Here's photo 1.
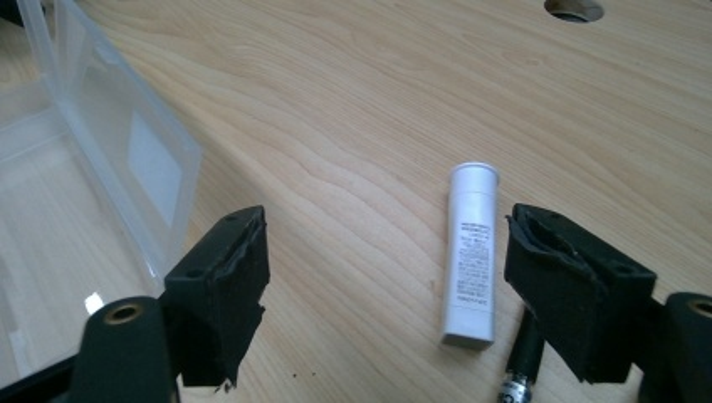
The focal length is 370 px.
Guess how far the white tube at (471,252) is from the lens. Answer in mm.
164 millimeters
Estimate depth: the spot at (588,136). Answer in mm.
233 millimeters
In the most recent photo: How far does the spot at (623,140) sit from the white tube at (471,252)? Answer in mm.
150 millimeters
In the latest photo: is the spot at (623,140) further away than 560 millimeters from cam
no
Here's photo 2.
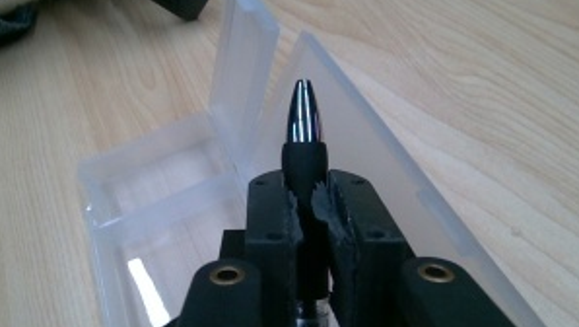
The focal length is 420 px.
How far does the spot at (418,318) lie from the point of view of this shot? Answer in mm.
63 millimeters
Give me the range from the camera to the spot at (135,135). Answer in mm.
236 millimeters
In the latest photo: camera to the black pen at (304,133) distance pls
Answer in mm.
101 millimeters
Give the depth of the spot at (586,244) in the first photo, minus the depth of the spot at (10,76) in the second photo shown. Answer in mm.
-203 millimeters
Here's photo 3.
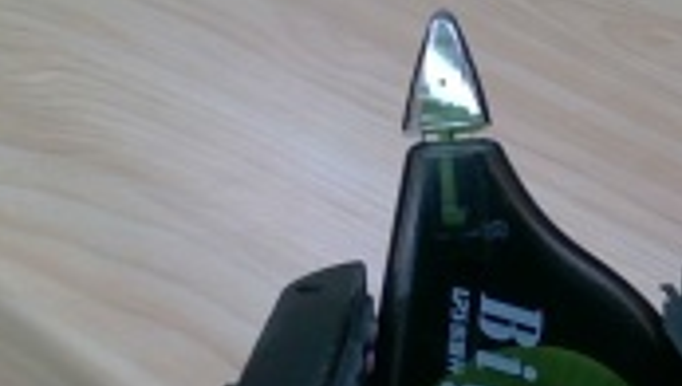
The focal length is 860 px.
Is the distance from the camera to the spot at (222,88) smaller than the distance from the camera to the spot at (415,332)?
no
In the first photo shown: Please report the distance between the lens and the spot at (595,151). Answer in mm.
225 millimeters
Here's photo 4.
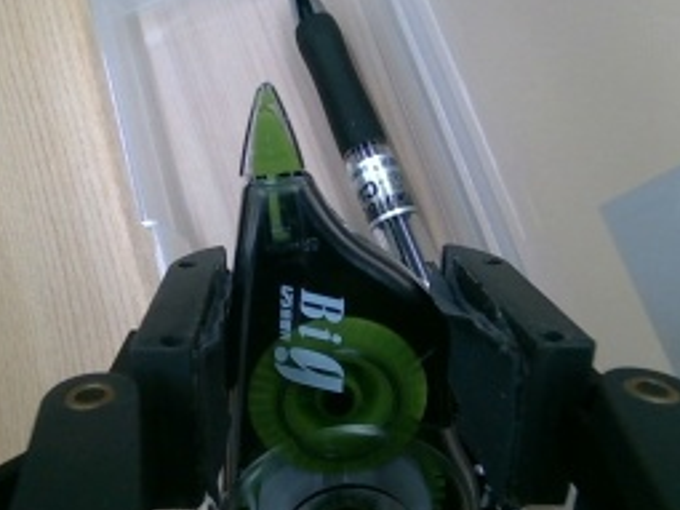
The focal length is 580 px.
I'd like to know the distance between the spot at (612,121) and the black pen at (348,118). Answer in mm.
64 millimeters
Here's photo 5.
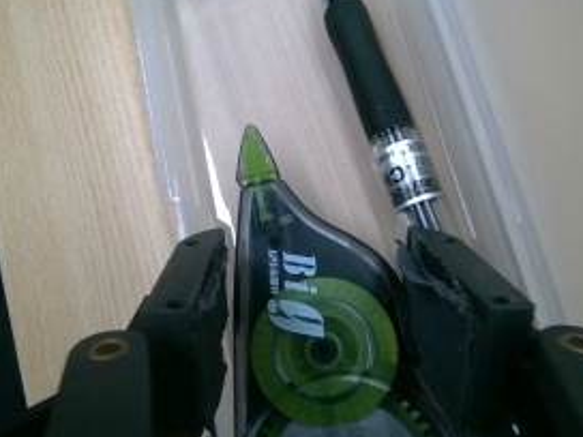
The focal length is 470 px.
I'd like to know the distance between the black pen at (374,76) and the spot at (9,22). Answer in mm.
124 millimeters
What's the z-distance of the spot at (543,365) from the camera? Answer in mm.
63 millimeters
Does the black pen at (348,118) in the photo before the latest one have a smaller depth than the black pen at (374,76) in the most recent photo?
no
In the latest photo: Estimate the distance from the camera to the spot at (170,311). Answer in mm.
67 millimeters
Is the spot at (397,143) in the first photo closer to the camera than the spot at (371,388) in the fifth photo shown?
no
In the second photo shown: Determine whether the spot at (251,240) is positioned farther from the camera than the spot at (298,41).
no
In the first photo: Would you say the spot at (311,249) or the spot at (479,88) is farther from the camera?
the spot at (479,88)
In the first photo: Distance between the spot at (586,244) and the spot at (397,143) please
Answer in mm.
169 millimeters
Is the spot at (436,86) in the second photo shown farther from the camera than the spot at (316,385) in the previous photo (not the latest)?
yes
